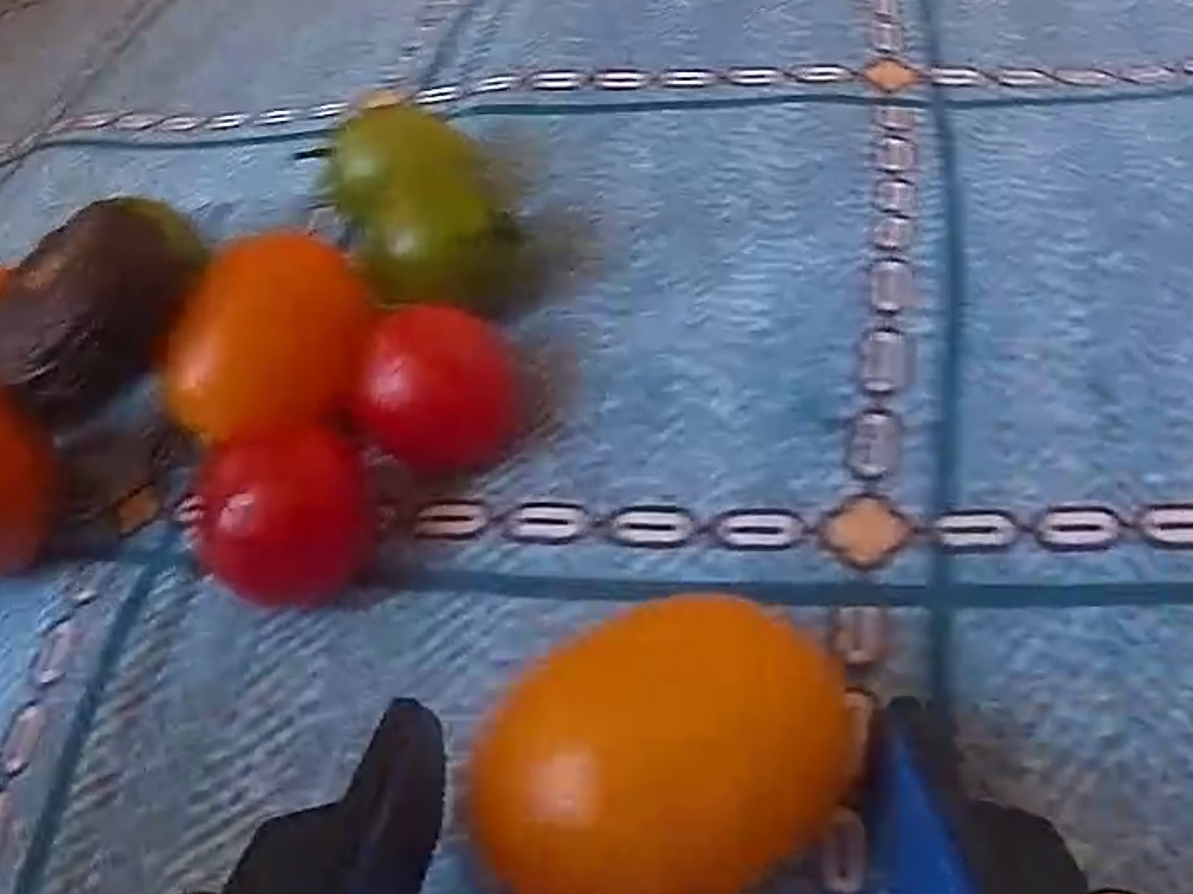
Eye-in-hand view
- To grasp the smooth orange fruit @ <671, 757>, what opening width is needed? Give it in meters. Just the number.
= 0.044
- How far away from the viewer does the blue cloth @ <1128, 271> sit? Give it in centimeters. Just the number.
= 17.6
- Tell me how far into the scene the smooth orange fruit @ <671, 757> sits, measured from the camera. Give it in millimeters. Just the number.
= 103
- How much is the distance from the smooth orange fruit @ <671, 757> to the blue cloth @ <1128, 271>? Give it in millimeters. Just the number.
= 132
